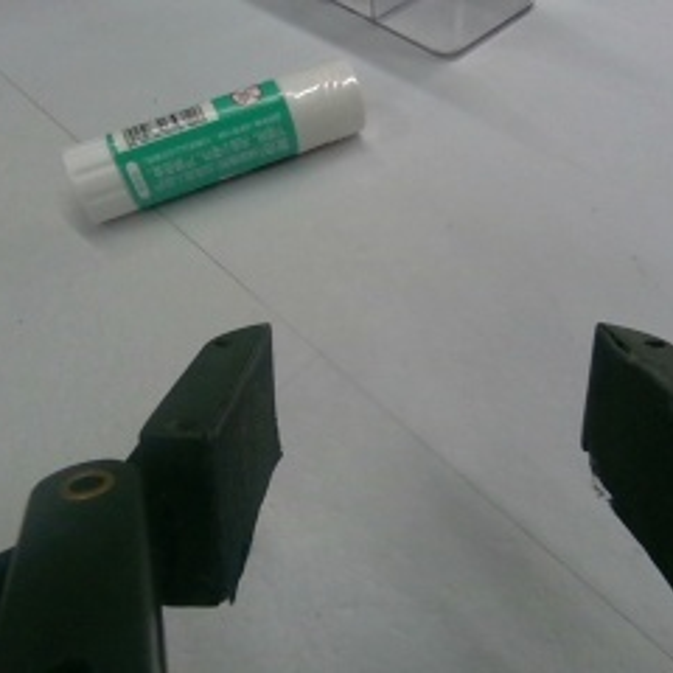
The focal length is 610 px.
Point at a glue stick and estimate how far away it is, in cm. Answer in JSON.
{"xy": [262, 124], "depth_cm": 19.5}
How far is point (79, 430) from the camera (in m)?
0.163
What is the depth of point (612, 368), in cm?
9.2
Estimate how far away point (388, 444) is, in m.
0.156
